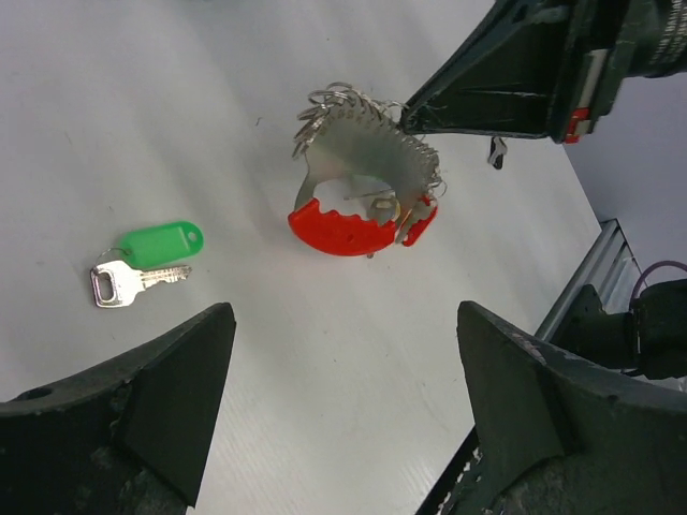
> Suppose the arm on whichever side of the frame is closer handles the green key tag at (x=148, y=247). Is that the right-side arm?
No
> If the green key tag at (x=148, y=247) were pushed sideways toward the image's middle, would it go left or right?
Right
